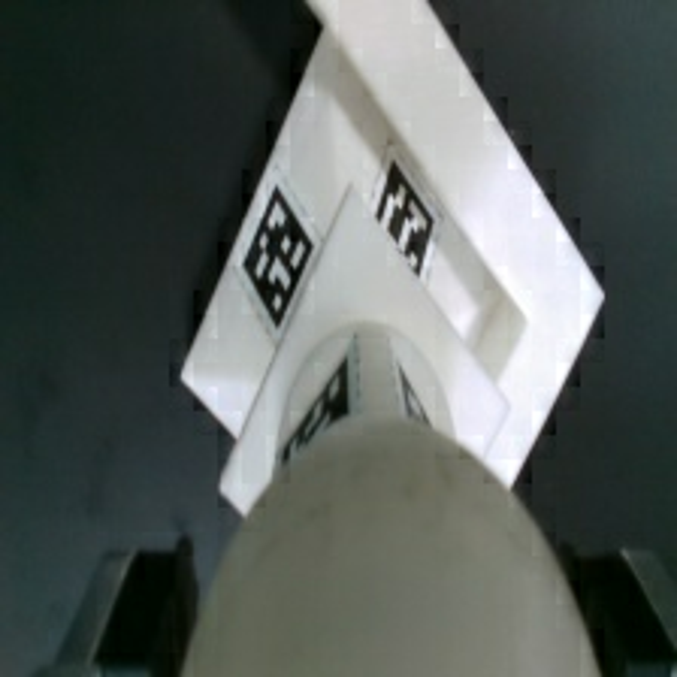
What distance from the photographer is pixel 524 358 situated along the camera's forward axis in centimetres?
16.8

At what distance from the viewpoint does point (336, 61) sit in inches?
6.46

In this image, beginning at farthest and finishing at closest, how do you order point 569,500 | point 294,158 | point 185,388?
point 569,500 > point 185,388 > point 294,158

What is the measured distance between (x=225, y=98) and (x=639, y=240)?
0.551ft

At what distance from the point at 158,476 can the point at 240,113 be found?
88mm

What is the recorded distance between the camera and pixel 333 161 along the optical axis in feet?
0.54

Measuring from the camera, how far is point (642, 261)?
0.651 feet

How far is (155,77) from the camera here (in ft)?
0.55

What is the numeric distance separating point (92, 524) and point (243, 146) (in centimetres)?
10.7

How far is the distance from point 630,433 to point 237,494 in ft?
0.58

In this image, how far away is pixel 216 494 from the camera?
0.648ft

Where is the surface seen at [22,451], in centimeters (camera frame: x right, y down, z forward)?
(-12.5, 2.6, 18.6)

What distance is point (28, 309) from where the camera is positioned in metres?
0.18

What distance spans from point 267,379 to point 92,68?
0.10 metres

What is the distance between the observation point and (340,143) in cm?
16.4

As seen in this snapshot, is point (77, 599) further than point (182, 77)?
Yes

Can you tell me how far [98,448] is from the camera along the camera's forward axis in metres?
0.19

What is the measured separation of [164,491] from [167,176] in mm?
72

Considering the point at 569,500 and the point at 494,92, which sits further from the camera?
the point at 569,500

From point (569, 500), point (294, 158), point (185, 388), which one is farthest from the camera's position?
point (569, 500)

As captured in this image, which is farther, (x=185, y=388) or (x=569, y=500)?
(x=569, y=500)

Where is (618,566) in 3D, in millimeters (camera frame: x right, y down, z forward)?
(53, 25, 93)

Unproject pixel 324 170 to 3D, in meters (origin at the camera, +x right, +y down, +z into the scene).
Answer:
(-0.006, -0.031, 0.164)
